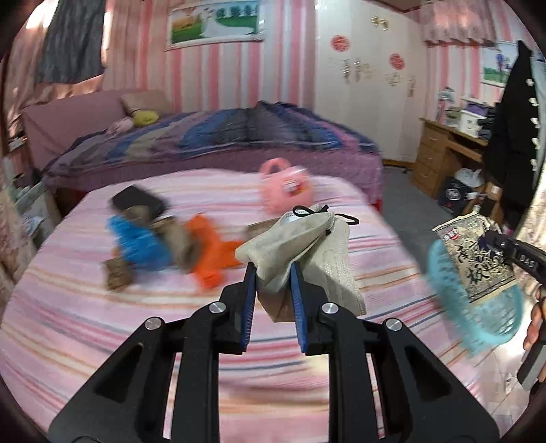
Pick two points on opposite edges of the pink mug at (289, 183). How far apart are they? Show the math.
True size ≈ 8.1 cm
Edges: (261, 191), (309, 178)
Apparent size = sqrt((309 - 261)^2 + (191 - 178)^2) = 50 px
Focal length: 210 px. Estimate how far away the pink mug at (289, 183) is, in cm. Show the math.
Distance from the camera = focal length * true size / apparent size = 210 * 8.1 / 50 = 34.0 cm
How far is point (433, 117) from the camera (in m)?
1.79
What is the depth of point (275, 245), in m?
0.13
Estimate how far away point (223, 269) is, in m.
0.25
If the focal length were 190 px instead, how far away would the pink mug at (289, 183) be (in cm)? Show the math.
Distance from the camera = focal length * true size / apparent size = 190 * 8.1 / 50 = 30.8 cm
